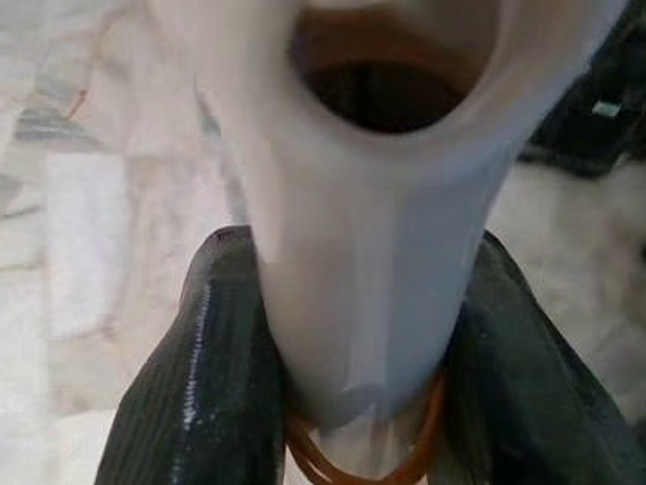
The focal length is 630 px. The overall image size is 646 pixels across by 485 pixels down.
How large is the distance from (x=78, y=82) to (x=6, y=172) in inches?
10.05

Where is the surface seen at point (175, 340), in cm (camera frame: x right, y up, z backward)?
(-1.6, -1.0, -6.8)

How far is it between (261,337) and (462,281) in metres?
0.02

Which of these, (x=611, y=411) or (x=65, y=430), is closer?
(x=611, y=411)

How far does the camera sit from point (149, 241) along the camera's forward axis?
1.03 metres

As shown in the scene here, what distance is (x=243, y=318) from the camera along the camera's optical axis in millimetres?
68

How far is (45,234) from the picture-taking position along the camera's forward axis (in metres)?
0.98

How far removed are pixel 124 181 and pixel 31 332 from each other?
313 mm

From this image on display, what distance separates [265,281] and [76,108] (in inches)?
47.19

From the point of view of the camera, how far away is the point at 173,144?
1162 millimetres

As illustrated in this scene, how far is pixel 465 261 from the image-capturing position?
6.1cm

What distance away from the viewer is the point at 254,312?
0.07 metres

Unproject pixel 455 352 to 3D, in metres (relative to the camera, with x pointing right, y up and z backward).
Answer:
(0.014, -0.012, -0.070)

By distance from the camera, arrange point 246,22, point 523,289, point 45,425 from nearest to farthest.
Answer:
point 246,22
point 523,289
point 45,425

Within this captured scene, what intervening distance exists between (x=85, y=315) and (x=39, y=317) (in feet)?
0.21

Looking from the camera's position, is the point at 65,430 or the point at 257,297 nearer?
the point at 257,297

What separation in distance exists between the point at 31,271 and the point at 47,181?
0.576 ft

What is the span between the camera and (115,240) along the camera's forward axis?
1012 millimetres

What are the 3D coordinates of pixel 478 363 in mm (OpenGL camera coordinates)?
(16, -12, -66)

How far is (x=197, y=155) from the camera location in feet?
3.81

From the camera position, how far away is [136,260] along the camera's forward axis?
100.3cm

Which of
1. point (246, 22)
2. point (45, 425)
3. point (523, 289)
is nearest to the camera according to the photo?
point (246, 22)
